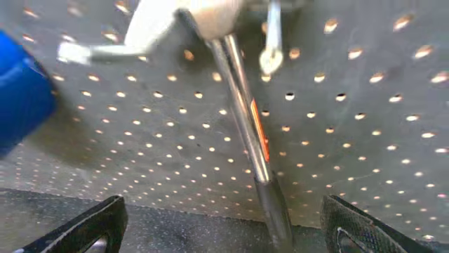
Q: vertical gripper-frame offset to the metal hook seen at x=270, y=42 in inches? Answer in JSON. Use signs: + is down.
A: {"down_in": -2.3}
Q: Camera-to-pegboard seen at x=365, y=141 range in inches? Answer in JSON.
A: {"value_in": 5.7}
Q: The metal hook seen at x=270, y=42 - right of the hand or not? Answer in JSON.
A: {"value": true}
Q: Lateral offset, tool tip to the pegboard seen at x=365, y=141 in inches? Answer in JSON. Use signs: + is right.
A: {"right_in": 3.5}
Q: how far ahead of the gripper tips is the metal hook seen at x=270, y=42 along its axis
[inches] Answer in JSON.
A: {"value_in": 1.5}
